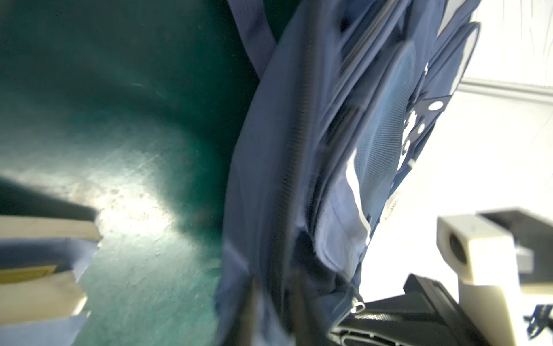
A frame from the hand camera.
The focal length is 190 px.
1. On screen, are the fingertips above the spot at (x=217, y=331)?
yes
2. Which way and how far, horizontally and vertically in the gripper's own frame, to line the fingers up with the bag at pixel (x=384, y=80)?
right by 6.3cm and up by 8.1cm
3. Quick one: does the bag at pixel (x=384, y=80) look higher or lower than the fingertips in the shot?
higher
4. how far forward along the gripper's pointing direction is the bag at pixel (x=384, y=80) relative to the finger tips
about 5.4cm
